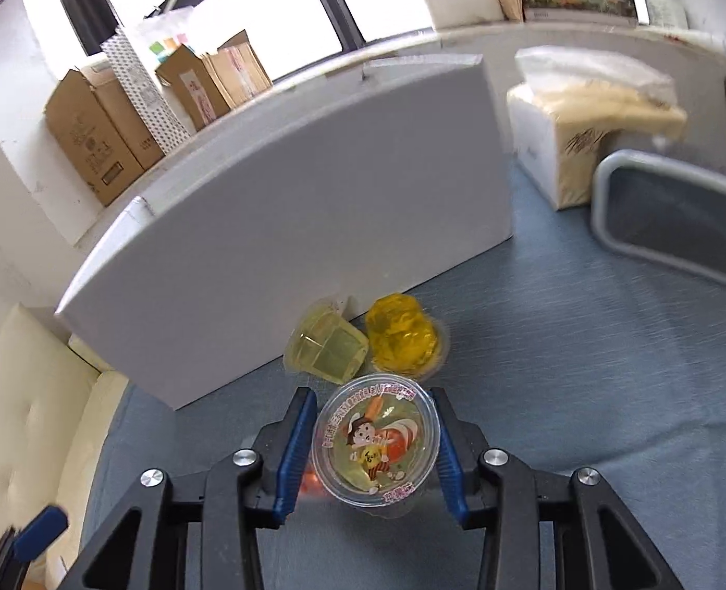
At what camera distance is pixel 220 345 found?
18.3cm

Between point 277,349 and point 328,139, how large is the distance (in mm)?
130

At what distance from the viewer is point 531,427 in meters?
0.118

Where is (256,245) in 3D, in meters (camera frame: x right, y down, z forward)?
(-0.053, -0.025, 0.152)

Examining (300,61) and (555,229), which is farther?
(300,61)

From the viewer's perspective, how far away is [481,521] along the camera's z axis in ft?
0.200

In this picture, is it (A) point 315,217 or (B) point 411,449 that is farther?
(A) point 315,217

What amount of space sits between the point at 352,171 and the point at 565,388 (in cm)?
14.3

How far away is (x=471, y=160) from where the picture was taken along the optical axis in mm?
156

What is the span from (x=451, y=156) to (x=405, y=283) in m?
0.082

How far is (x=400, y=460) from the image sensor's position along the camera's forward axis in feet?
0.300

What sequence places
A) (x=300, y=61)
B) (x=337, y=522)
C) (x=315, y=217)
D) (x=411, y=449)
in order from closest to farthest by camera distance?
(x=411, y=449) → (x=337, y=522) → (x=315, y=217) → (x=300, y=61)

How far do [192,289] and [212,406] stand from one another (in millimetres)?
93

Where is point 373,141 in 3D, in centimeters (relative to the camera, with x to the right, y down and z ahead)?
(0.5, -7.2, 13.8)

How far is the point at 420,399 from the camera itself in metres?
0.102

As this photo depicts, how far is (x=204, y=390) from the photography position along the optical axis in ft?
0.664

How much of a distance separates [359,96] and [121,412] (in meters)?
0.332

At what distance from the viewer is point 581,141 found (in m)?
0.155

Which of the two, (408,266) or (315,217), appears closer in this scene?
(315,217)

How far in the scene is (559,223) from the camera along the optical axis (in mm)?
193

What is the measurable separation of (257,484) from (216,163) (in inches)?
12.39

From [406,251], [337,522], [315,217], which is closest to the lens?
[337,522]

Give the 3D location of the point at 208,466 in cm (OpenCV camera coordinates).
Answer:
(-9.8, 10.6, 16.4)
